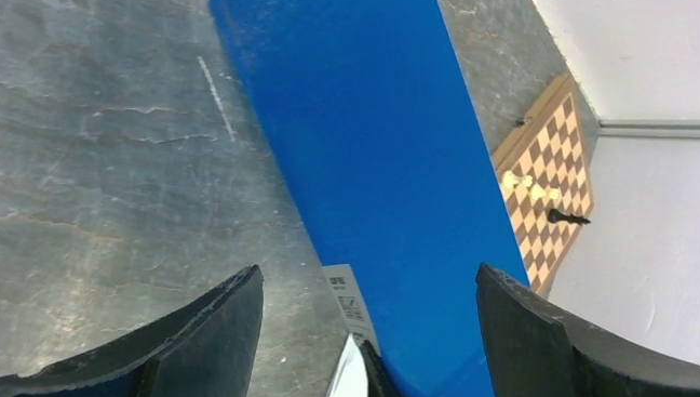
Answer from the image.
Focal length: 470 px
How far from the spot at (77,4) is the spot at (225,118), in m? 0.121
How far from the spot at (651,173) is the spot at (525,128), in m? 0.371
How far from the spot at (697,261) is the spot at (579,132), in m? 0.297
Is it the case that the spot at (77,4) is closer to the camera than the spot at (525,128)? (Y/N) Y
